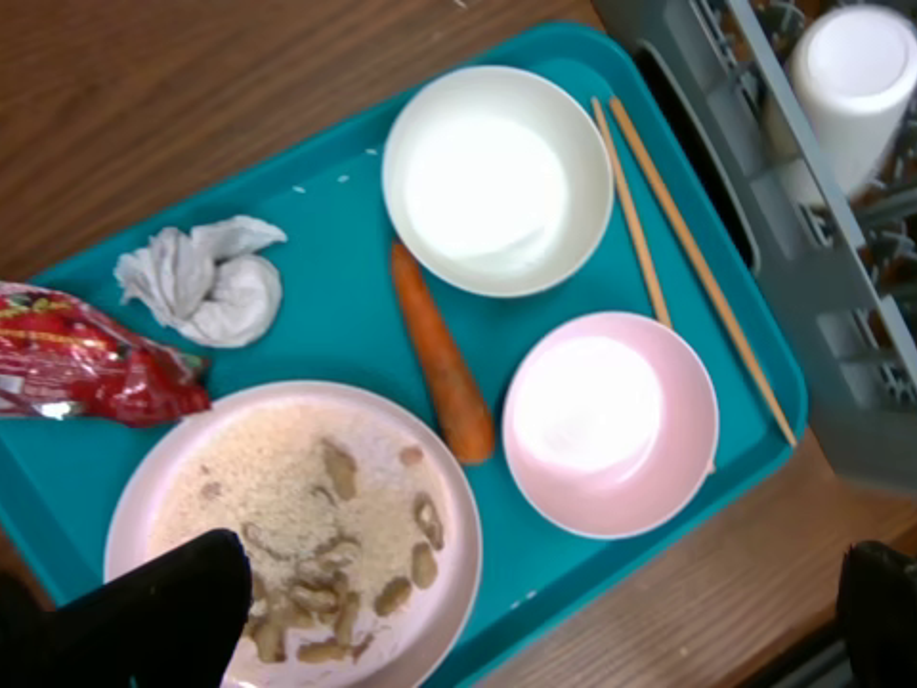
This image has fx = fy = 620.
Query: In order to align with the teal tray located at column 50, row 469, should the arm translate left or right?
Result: left
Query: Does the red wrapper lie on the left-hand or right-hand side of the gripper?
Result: left
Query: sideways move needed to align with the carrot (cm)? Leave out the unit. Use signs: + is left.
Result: 4.6
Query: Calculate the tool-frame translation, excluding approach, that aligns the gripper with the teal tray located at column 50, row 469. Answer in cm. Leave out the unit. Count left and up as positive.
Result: 25.6, -12.5
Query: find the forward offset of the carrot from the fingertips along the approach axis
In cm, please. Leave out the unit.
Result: 21.3
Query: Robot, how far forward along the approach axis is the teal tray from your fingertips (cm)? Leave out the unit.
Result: 18.5
